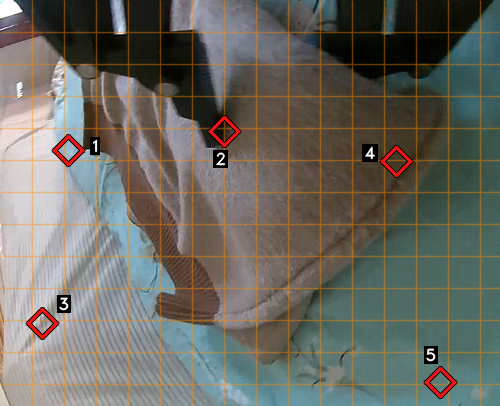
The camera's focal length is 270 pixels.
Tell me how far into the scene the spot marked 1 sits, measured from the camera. Approximately 638 millimeters
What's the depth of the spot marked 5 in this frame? Approximately 91 millimeters
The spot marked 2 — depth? Approximately 124 millimeters
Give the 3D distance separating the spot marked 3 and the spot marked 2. Approximately 490 millimeters
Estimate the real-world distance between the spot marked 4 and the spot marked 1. Approximately 811 millimeters
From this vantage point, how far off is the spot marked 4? Approximately 76 millimeters
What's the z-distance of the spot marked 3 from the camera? Approximately 342 millimeters
